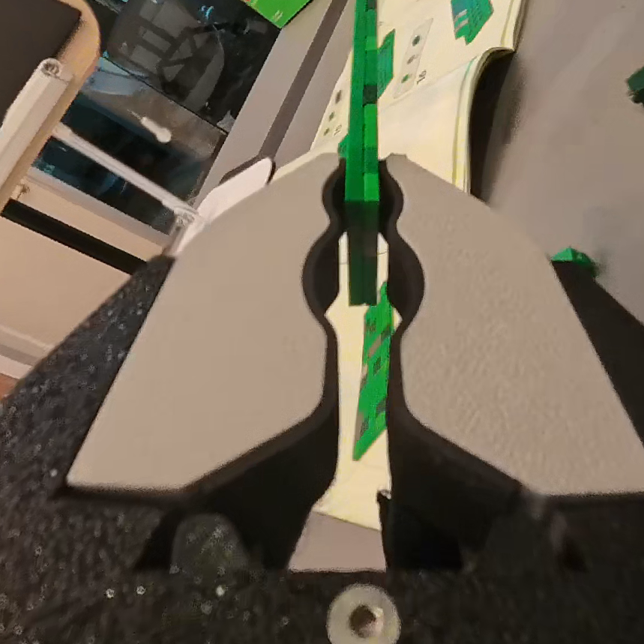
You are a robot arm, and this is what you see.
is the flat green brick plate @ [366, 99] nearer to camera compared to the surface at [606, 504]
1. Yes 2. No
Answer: 2.
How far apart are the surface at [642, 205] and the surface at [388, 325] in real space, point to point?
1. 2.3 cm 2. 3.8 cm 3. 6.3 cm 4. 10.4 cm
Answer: 4.
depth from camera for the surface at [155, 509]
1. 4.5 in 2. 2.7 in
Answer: 2.
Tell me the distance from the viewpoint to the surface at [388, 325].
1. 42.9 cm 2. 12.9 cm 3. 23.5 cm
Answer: 3.
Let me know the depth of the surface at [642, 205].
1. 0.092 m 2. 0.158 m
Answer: 2.
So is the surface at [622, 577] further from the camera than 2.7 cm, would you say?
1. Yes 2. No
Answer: 1.
